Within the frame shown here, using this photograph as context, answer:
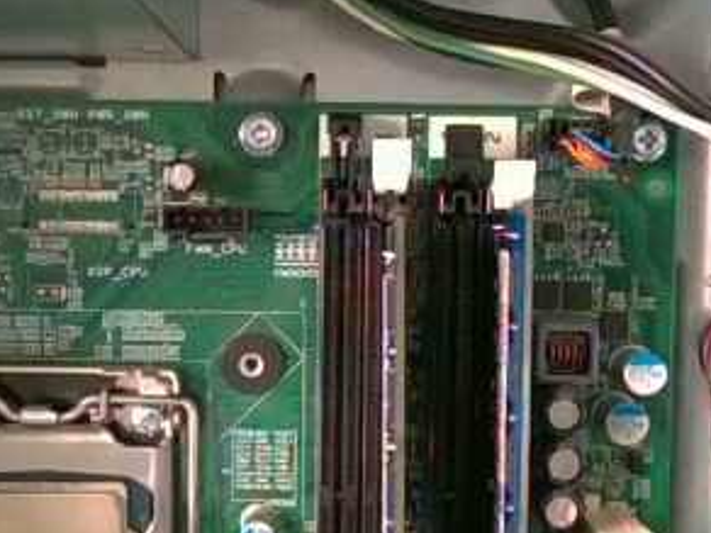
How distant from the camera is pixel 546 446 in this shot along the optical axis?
0.178m

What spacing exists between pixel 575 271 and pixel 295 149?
5.8 centimetres

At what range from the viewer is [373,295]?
0.562 ft

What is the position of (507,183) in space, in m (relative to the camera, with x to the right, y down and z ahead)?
(0.026, -0.014, 0.165)

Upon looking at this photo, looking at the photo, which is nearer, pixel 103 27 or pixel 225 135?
pixel 103 27

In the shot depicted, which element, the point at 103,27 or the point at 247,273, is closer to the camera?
the point at 103,27

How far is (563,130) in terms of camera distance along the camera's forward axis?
0.181 meters

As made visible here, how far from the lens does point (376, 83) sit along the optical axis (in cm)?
19.2

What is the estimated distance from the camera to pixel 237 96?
191 mm

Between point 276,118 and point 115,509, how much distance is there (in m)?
0.079

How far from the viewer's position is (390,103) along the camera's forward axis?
0.179 metres

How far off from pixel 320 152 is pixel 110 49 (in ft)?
0.140

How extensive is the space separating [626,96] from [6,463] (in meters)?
0.133

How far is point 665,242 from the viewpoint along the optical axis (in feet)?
0.609

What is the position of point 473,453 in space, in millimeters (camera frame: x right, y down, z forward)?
(21, 34, 175)

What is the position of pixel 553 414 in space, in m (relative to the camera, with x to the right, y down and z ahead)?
(0.035, 0.027, 0.174)

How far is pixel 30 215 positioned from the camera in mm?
182

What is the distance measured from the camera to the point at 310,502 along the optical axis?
0.186 metres

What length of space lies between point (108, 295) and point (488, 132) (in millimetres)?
78

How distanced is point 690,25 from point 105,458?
142 millimetres
